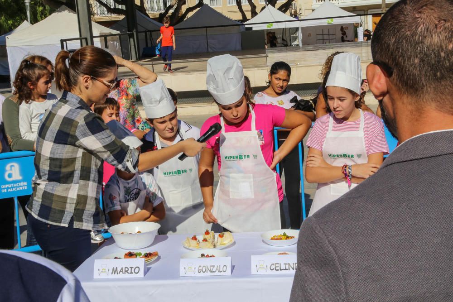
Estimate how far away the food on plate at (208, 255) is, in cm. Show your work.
Opposite edges: (199, 256), (215, 256)
Actual span ≈ 8.6 cm
Span in the image = 215 - 199 = 16 px
Focal length ≈ 480 px
Depth = focal length · actual span / span in the image = 480 · 8.6 / 16 = 258.0 cm
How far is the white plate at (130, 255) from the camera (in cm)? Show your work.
Opposite edges: (103, 257), (158, 257)
Actual span ≈ 30.4 cm
Span in the image = 158 - 103 = 55 px
Depth = focal length · actual span / span in the image = 480 · 30.4 / 55 = 265.3 cm
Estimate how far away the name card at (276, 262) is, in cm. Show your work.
Opposite edges: (250, 264), (296, 263)
Actual span ≈ 22.3 cm
Span in the image = √((296 - 250)² + (264 - 263)²) = 46 px
Depth = focal length · actual span / span in the image = 480 · 22.3 / 46 = 232.7 cm
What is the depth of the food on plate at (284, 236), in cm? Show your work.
Opposite edges: (270, 238), (294, 237)
Actual span ≈ 13.8 cm
Span in the image = √((294 - 270)² + (238 - 237)²) = 24 px
Depth = focal length · actual span / span in the image = 480 · 13.8 / 24 = 276.0 cm
